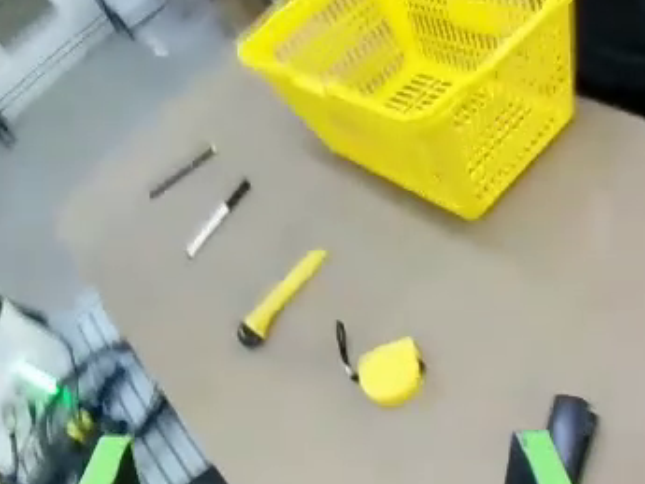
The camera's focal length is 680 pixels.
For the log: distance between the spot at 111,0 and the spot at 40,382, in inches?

Approximately 148.6 inches.

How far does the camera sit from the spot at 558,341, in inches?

Maybe 23.3 inches.

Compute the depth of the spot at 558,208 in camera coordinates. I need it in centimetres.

Estimated at 68.5 centimetres.

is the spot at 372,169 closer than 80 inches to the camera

Yes

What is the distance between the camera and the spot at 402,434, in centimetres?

Approximately 60.6 centimetres.

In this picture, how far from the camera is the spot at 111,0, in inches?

Somewhere near 164.5 inches.

